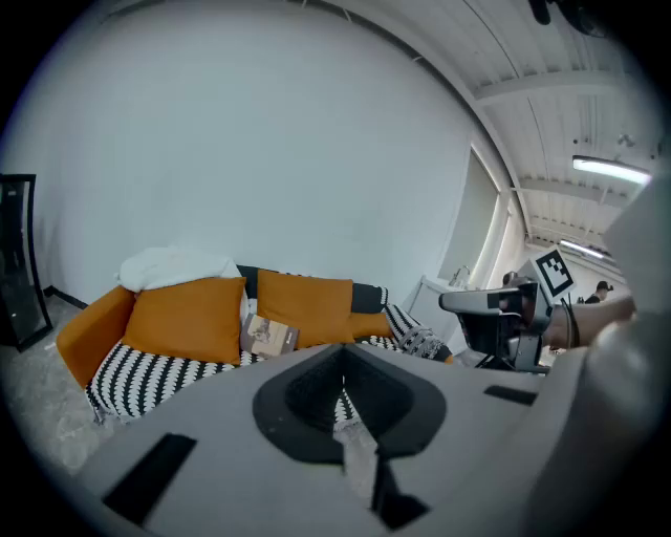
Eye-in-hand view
| range to pixel (296, 286) | 31.1 inches |
| depth at the book seen at (269, 337) | 24.5 inches |
| pixel (287, 283) depth value | 30.7 inches |
